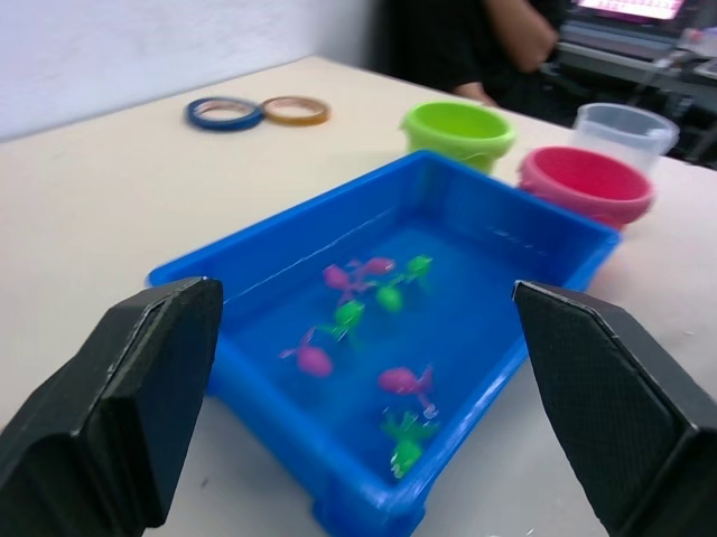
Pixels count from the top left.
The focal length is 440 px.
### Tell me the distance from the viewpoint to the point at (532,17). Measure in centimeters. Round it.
95

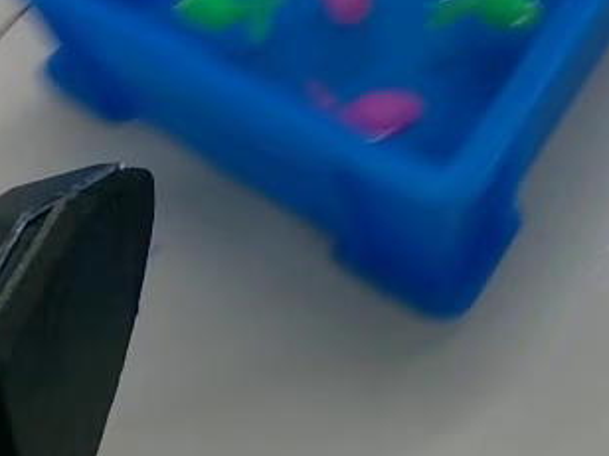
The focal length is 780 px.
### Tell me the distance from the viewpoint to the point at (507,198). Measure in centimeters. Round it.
23

